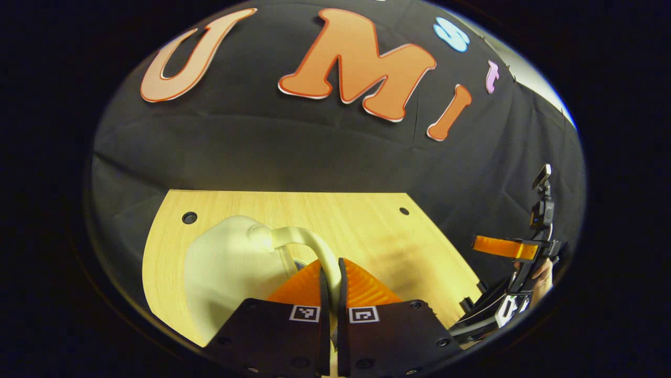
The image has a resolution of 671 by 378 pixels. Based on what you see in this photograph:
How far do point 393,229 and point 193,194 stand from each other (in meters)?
0.821

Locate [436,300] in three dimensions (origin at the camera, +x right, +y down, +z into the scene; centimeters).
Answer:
(34.3, 41.3, 37.2)

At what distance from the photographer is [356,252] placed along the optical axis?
530 millimetres

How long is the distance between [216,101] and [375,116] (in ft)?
1.392

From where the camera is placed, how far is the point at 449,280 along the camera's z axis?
432 mm

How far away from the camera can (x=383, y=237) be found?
60.4 centimetres

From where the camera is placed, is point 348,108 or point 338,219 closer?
point 348,108

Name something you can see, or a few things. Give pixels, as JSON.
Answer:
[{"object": "pale green suitcase", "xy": [225, 273]}]

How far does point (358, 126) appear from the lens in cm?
44.3

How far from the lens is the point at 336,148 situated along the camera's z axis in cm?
49.8

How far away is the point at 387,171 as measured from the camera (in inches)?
25.58

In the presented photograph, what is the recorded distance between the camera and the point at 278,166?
1.655ft

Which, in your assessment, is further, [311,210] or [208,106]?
[311,210]

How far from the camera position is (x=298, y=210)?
601 mm

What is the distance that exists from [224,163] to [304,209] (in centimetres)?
34.4

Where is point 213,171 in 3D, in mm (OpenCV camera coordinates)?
(-392, -74, 435)

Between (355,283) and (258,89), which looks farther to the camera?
(258,89)

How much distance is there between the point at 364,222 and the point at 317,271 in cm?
55.5
